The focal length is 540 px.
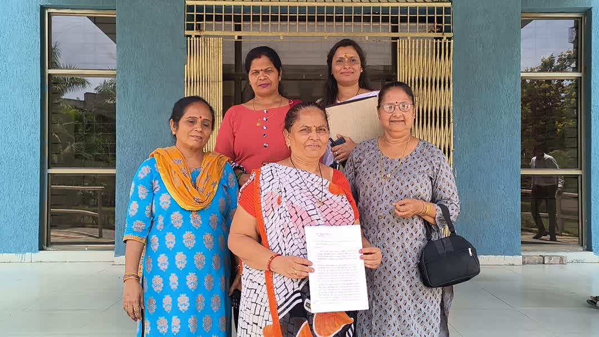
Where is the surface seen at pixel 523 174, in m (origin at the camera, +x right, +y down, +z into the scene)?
(3.01, 0.08, 7.21)

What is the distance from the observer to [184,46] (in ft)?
21.5

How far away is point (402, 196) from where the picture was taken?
2.27 metres

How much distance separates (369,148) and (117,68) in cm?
495

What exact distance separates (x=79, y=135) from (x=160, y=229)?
5.61 meters

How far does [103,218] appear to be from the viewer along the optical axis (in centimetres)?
728

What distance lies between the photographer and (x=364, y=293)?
186cm

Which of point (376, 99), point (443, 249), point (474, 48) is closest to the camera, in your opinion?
point (443, 249)

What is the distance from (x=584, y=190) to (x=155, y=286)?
21.4 feet

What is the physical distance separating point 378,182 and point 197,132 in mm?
801

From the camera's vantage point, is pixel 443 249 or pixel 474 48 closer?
pixel 443 249

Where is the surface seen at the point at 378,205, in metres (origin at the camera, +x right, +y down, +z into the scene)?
(0.34, 0.16, 2.29)

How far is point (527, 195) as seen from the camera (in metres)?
7.19

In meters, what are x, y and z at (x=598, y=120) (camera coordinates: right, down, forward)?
(3.82, -0.61, 6.87)

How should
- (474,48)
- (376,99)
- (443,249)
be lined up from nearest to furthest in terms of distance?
(443,249), (376,99), (474,48)

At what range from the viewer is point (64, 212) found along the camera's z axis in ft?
23.9

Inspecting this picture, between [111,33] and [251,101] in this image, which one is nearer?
[251,101]

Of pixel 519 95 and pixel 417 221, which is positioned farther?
pixel 519 95

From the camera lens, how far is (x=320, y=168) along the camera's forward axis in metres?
2.15

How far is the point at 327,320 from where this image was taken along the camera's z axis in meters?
1.97

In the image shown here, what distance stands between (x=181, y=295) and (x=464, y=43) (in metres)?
5.45

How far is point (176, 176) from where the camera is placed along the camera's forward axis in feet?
7.42

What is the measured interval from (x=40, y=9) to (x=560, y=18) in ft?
22.3
